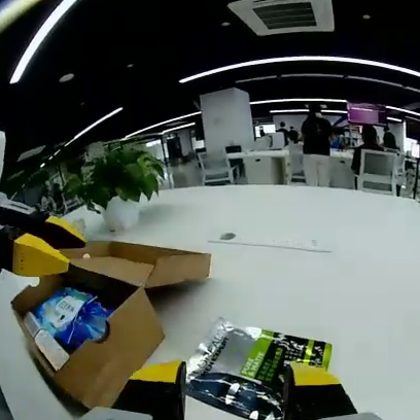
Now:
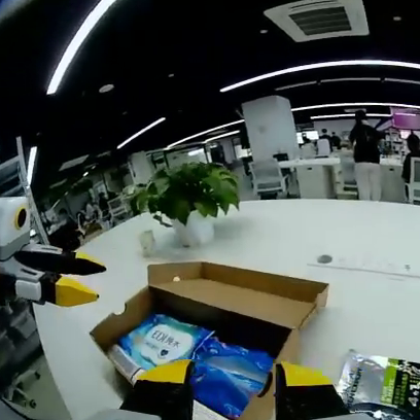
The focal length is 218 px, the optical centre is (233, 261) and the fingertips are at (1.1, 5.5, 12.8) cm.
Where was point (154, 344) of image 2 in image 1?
[59, 311]
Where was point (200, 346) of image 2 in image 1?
[82, 309]
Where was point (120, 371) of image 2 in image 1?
[29, 333]
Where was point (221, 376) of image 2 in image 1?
[85, 329]
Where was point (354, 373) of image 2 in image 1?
[219, 341]
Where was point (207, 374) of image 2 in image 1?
[77, 329]
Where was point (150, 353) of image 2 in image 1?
[54, 319]
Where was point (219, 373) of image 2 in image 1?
[85, 327]
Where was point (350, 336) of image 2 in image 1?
[228, 305]
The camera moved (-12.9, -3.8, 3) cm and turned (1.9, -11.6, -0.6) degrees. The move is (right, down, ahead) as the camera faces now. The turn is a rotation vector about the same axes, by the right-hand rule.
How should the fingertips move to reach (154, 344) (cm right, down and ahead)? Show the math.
Match in image 1: (59, 311)
Lens distortion: too large to triangulate
Depth ≈ 32.8 cm
Right of the camera ≈ -13.1 cm
Down from the camera ≈ 13.8 cm
Offset = (right, down, depth) - fingertips = (-13.1, 13.8, 32.8) - (1.1, 5.5, 12.8) = (-14.2, 8.3, 20.0) cm
Would closing now pinch that exact spot? no
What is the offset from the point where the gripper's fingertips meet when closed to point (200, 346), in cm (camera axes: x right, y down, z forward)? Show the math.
Match in image 1: (82, 309)
Lens distortion: too large to triangulate
Depth ≈ 28.5 cm
Right of the camera ≈ -4.6 cm
Down from the camera ≈ 11.8 cm
Offset = (right, down, depth) - fingertips = (-4.6, 11.8, 28.5) - (1.1, 5.5, 12.8) = (-5.7, 6.3, 15.7) cm
Would closing now pinch that exact spot? no
